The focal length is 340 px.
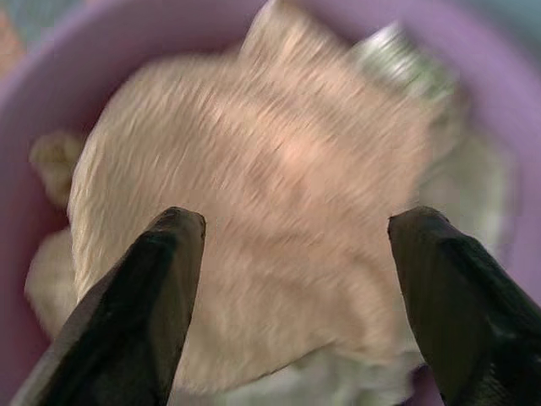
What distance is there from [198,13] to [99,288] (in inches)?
6.27

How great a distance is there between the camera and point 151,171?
6.37 inches

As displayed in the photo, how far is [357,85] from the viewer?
0.16 m

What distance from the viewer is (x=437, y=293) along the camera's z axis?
7.6 cm

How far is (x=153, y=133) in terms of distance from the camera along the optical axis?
163 millimetres

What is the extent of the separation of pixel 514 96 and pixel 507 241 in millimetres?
73

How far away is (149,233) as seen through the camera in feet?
0.27

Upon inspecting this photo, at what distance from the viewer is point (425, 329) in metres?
0.08

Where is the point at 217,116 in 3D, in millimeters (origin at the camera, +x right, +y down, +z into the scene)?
(-26, -40, 166)

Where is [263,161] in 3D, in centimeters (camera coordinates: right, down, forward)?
(-0.4, -1.8, 16.4)

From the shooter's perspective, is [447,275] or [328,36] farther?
[328,36]

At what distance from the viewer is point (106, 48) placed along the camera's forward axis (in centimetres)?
17.3

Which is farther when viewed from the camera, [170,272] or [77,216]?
[77,216]

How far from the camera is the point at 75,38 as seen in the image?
6.49 inches

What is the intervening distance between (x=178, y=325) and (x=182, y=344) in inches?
0.40

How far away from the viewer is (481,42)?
154mm

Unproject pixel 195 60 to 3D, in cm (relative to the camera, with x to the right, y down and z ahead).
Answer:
(-4.0, -7.3, 17.9)

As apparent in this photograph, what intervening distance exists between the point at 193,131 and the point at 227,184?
0.101 feet

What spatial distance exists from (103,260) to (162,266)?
100 mm

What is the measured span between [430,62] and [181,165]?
0.13m

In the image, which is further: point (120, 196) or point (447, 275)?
point (120, 196)
